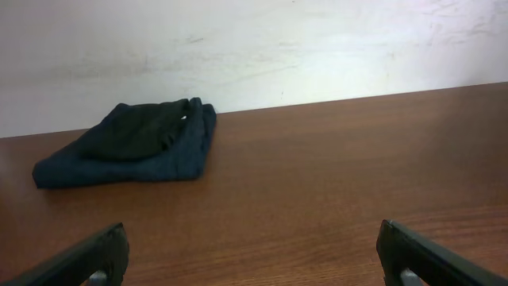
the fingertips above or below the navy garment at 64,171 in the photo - Below.
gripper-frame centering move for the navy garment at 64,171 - 29.4 centimeters left / 14.0 centimeters down.
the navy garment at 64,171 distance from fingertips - 41.9 centimeters.
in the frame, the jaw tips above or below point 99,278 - Above.
